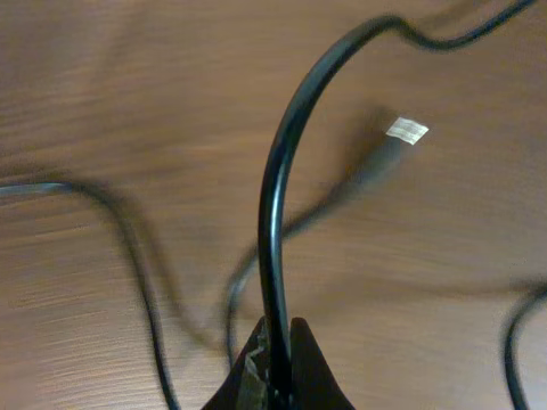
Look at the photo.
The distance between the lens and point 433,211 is 5.0 in.
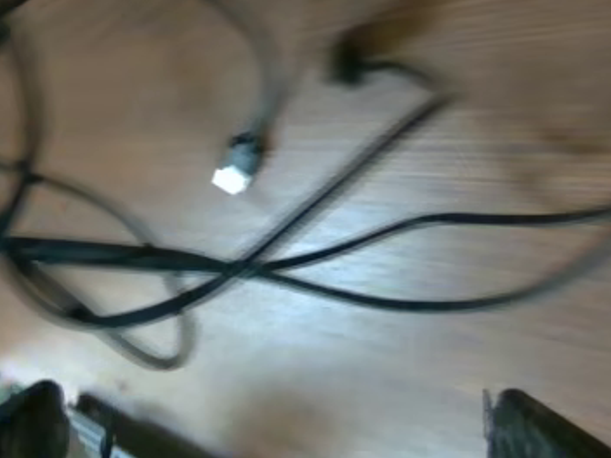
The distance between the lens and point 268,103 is 8.9 in.
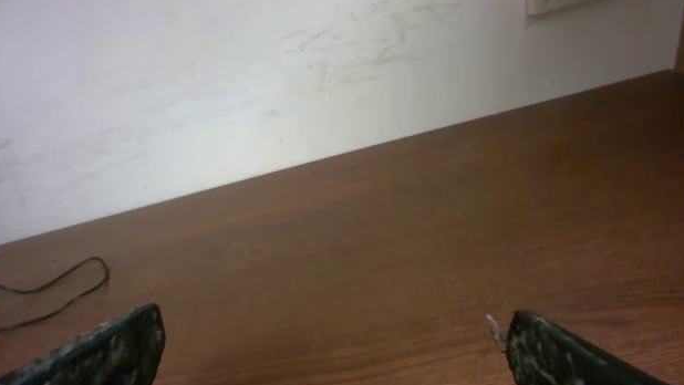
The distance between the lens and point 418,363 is 10.4 in.
